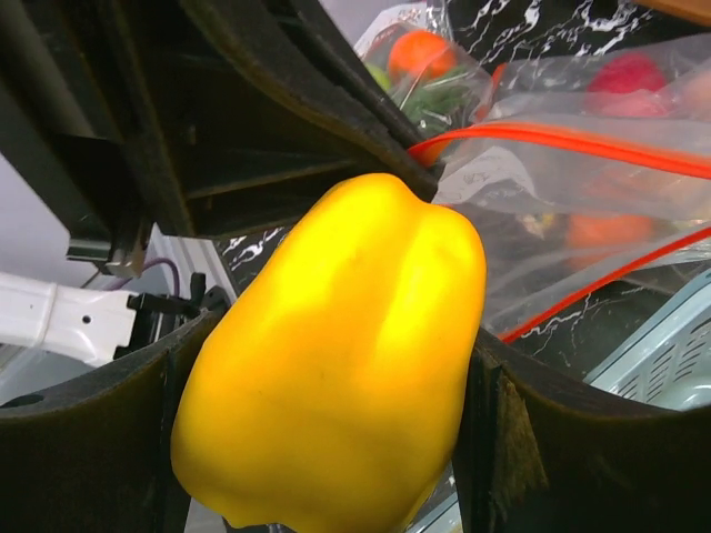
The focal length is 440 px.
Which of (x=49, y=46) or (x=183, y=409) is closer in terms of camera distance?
(x=49, y=46)

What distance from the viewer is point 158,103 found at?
8.6cm

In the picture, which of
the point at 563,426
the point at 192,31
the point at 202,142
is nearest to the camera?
the point at 563,426

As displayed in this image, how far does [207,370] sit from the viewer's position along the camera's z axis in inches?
3.71

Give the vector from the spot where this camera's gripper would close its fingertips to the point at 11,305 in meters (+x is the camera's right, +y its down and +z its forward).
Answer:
(-0.257, 0.010, 0.183)

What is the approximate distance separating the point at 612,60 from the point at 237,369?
0.432m

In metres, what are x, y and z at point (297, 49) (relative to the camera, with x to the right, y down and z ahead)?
(-0.013, -0.048, 0.093)

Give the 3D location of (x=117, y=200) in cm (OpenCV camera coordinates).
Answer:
(-6.0, -1.8, 10.9)

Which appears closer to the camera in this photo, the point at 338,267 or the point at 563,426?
the point at 563,426

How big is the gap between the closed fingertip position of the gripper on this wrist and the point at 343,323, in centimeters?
5.5

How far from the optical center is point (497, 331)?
0.381 meters

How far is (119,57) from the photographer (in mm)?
75

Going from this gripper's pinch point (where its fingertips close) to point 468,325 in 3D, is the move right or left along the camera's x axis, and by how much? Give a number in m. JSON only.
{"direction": "right", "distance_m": 0.034}

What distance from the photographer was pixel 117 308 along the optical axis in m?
0.379

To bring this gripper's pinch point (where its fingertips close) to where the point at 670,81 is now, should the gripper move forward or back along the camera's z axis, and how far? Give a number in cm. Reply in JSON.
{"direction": "forward", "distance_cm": 19.7}

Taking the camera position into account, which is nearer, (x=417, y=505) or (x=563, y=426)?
(x=563, y=426)

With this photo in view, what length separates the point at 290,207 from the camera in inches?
5.43

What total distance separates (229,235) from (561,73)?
1.438 ft

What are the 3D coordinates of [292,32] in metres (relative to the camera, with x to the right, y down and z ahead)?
(-0.014, -0.053, 0.096)

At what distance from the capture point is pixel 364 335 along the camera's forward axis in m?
0.096

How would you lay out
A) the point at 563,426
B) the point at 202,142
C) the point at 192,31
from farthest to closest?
the point at 202,142
the point at 192,31
the point at 563,426

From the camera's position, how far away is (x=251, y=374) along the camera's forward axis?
0.298 feet

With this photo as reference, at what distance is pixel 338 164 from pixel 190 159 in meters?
0.039

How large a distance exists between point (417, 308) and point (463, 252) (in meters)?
0.019

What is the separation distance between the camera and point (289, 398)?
0.091 meters

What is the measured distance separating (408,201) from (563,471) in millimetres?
69
